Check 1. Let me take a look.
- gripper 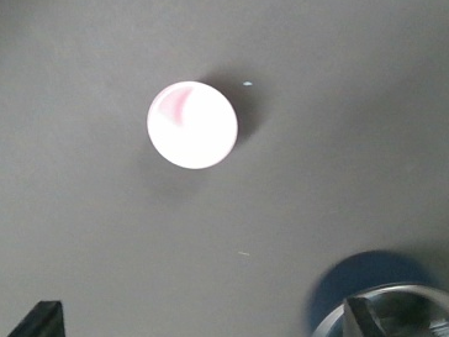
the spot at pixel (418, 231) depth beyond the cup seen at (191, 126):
9.3 cm
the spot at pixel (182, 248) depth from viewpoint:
53.8 cm
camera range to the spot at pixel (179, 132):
43.1 cm
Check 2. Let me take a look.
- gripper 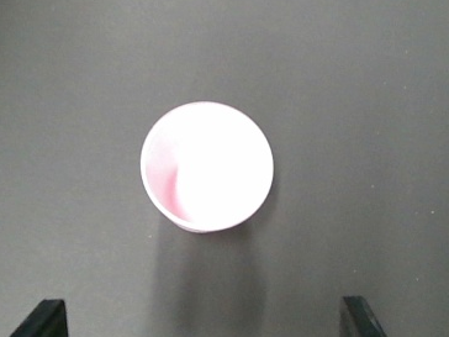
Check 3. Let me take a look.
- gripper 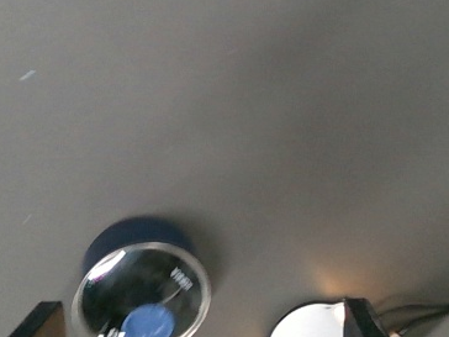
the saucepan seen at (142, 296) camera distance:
62.8 cm
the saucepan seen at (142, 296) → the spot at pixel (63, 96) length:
27.3 cm
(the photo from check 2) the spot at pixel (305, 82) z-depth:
38.9 cm
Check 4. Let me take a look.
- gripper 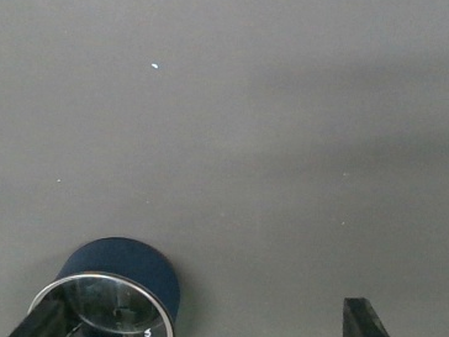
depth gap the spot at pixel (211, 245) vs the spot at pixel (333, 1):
12.5 cm
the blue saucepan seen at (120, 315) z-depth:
57.3 cm
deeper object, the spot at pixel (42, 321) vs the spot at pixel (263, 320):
the spot at pixel (263, 320)
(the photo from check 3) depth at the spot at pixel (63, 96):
58.8 cm
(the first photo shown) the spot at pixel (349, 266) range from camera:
52.2 cm
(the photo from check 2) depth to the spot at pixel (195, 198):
34.9 cm
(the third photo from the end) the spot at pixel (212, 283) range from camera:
33.7 cm
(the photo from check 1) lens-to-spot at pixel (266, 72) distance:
48.4 cm
